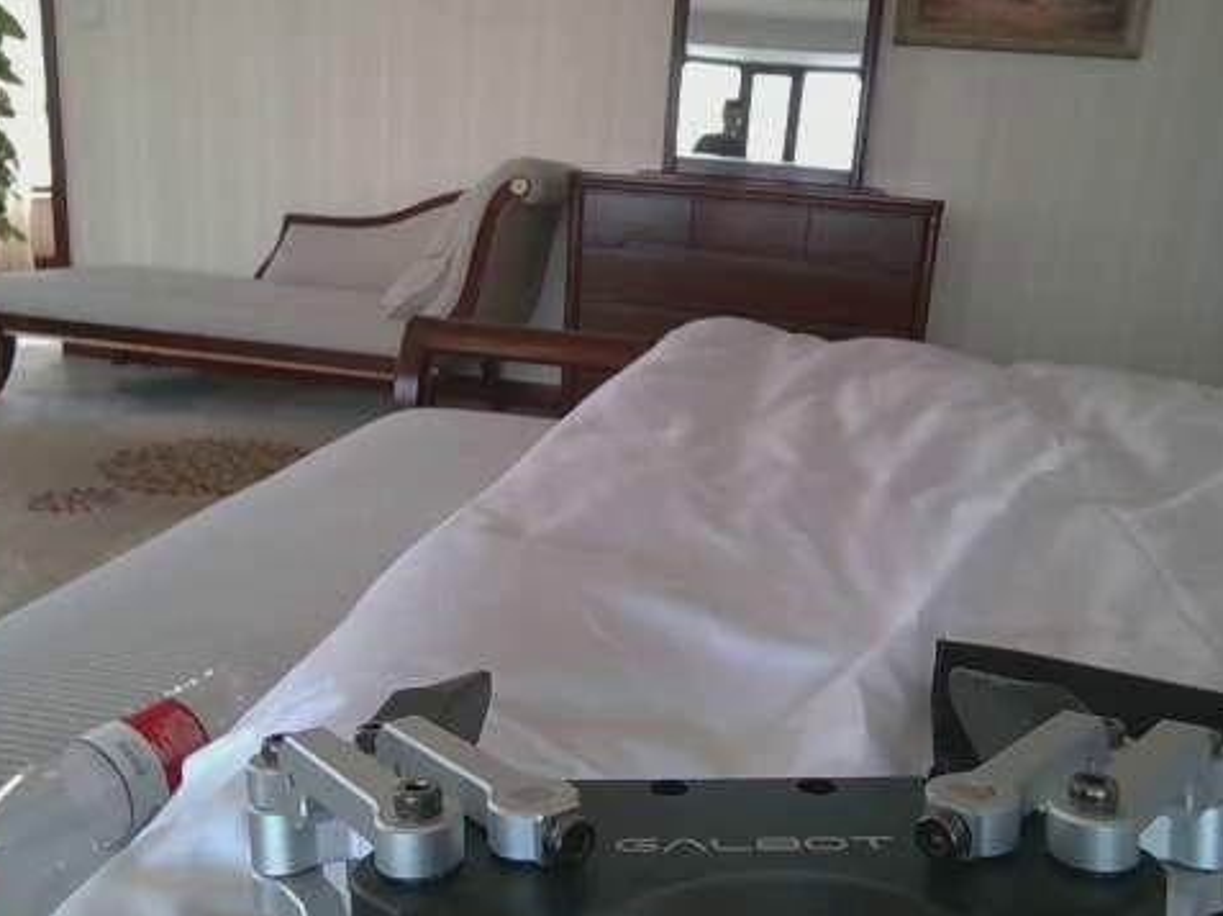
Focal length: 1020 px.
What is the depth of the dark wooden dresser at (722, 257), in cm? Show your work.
Physical size ~ 112.5 cm
Endpoints: (571, 254), (932, 263)
Size in the image = sqrt((932 - 571)**2 + (263 - 254)**2) = 361 px
Distance = focal length * physical size / size in the image = 1020 * 112.5 / 361 = 317.9 cm
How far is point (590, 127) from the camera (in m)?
3.579
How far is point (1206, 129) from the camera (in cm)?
332.5
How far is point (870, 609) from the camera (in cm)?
61.4
